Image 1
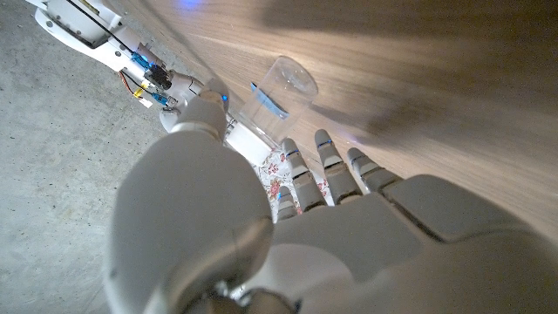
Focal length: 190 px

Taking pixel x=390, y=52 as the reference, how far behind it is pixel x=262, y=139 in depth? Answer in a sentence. The depth gap between pixel x=390, y=52 and the farther pixel x=262, y=139 is 68 mm.
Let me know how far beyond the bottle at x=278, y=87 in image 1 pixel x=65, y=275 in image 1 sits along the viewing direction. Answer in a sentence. Along the optical axis, pixel x=65, y=275 in image 1 is offset behind the bottle at x=278, y=87 in image 1 by 726 mm.
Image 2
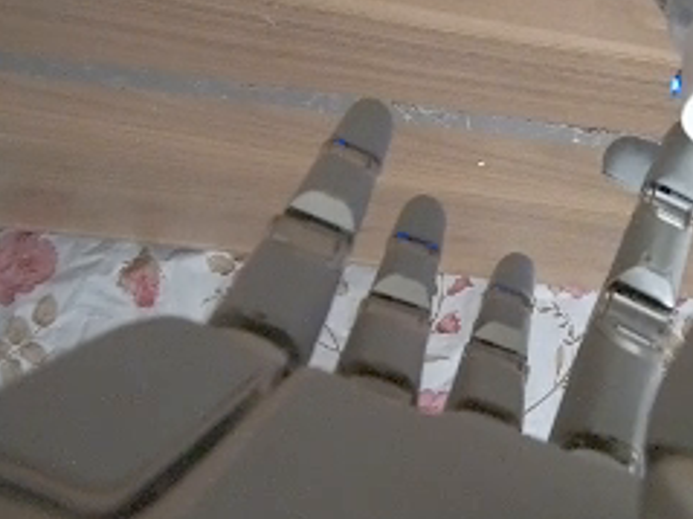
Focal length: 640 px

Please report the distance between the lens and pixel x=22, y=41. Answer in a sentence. The scene depth at pixel x=22, y=41 is 390 mm.
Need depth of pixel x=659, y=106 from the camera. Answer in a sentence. Looking through the camera, pixel x=659, y=106 is about 323 mm away.
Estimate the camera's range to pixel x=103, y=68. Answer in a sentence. Looking through the camera, pixel x=103, y=68 is about 398 mm away.
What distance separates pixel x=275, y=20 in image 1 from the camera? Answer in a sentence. The camera sees pixel x=275, y=20 in image 1 at a depth of 129 mm.
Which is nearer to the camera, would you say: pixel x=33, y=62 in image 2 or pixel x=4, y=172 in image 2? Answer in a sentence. Measured from the camera, the closer of pixel x=33, y=62 in image 2 and pixel x=4, y=172 in image 2 is pixel x=33, y=62 in image 2.
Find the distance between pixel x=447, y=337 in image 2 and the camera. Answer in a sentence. The camera is separated from pixel x=447, y=337 in image 2 by 609 mm.
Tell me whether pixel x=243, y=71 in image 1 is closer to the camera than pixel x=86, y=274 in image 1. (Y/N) Y
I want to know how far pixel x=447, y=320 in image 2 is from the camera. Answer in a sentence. Pixel x=447, y=320 in image 2 sits 614 mm from the camera.
